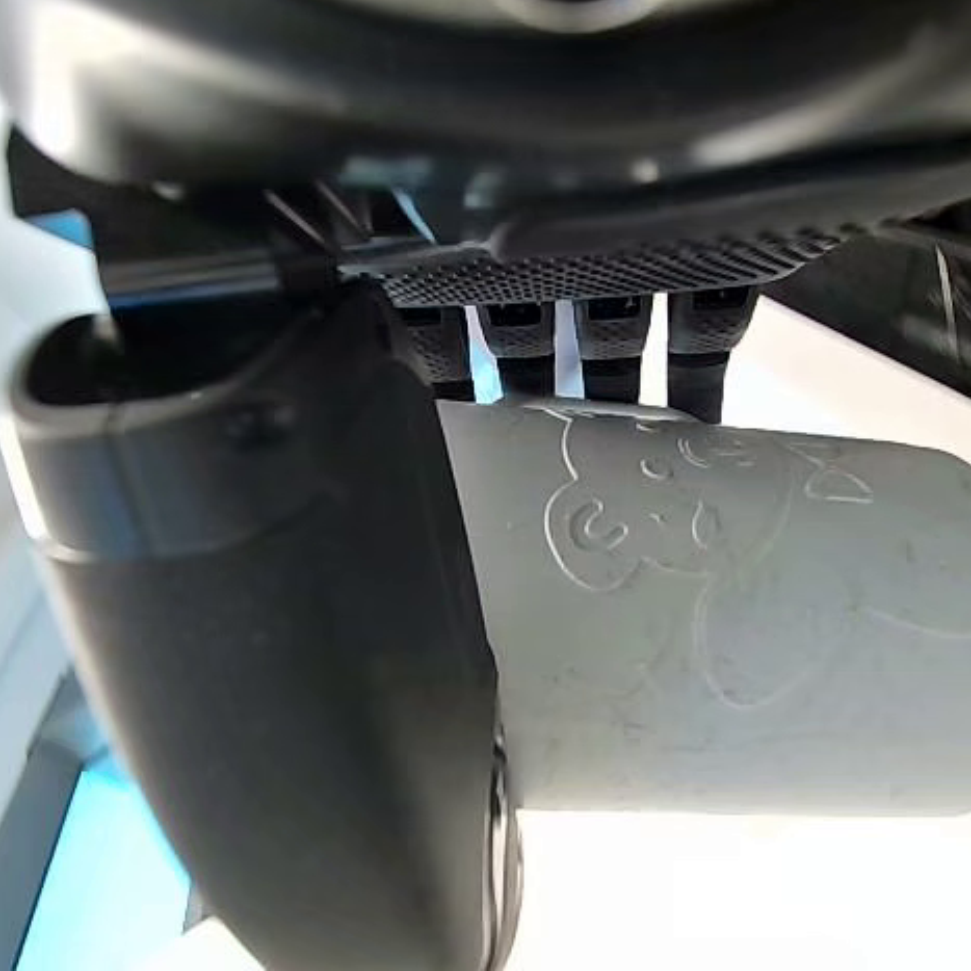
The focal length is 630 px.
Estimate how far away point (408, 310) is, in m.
0.103
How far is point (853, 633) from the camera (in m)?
0.090
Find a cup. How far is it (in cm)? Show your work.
Position in the image: (770, 616)
Opposite edges: (741, 814), (746, 431)
Size in the image = √((746 - 741)² + (814 - 431)²) = 383 px
True size ≈ 5.9 cm
Depth = focal length × true size / size in the image = 630 × 5.9 / 383 = 9.7 cm
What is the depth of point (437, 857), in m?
0.063
